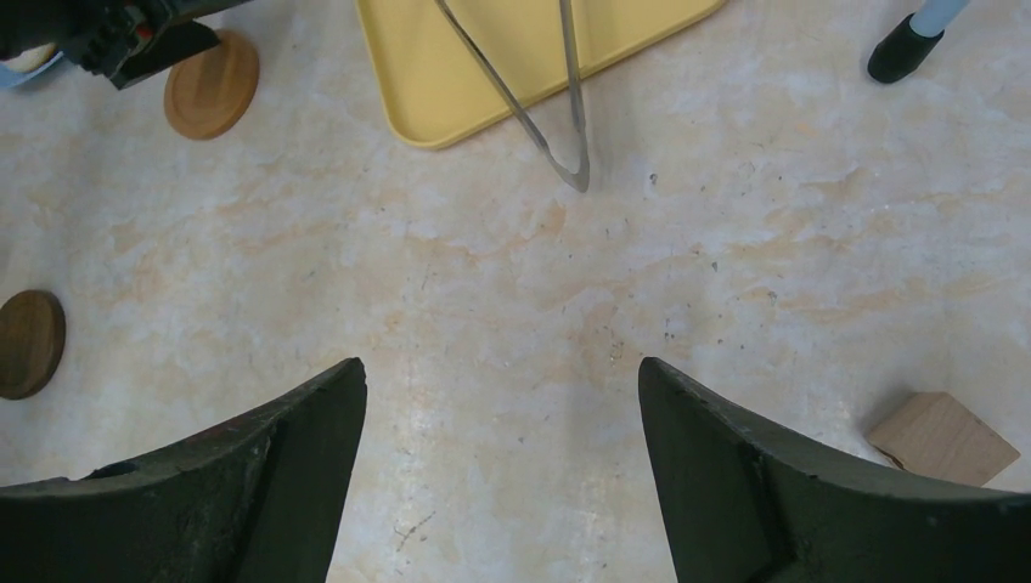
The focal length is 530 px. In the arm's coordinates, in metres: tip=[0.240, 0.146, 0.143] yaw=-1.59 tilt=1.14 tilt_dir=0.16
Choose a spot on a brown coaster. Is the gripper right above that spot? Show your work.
Brown coaster: at (213, 81)
Spot straight below the gripper: (596, 393)
Error right in the image ≈ -0.282 m
Error up in the image ≈ 0.237 m
Image right, in the arm's axes = (cos(yaw), sin(yaw)) = (cos(-1.59), sin(-1.59)) = (-0.019, -1.000)
Image up, in the arm's axes = (-sin(yaw), cos(yaw)) = (1.000, -0.019)
Move = error right × image right + error up × image up = -0.282 × (-0.019, -1.000) + 0.237 × (1.000, -0.019) = (0.242, 0.277) m
Goal = tip + move = (0.240, 0.146) + (0.242, 0.277) = (0.482, 0.423) m
Distance to move = √(0.242² + 0.277²) = 0.368 m
Lined up (within 0.02 m)? 0.368 ≥ 0.02, so no
